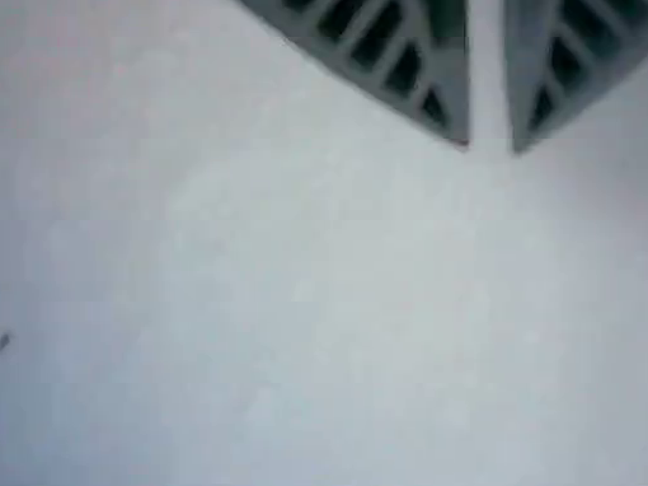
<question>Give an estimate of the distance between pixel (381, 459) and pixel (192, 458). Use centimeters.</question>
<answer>roughly 5.2 cm</answer>
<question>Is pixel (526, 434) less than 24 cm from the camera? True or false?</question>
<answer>True</answer>
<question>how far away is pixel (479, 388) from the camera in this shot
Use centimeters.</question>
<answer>Its depth is about 16.8 cm.</answer>
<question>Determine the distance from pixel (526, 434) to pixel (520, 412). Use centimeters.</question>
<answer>About 0.6 cm apart.</answer>
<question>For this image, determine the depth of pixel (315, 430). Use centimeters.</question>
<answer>It's 15.9 cm away.</answer>
